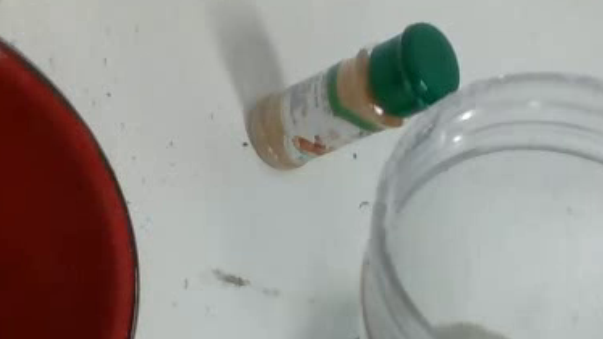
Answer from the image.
### Using the wrist camera's axes, express the position of the green cap located at (415, 70) relative to the green-capped spice bottle located at (365, 97) as left/right, up/down and forward/back distances.
[A] 2.0cm to the right; 0.7cm up; 1.7cm back
[B] 2.0cm to the left; 0.7cm up; 1.7cm back
A

### Is the green-capped spice bottle less broad than 1cm?
[A] No
[B] Yes
A

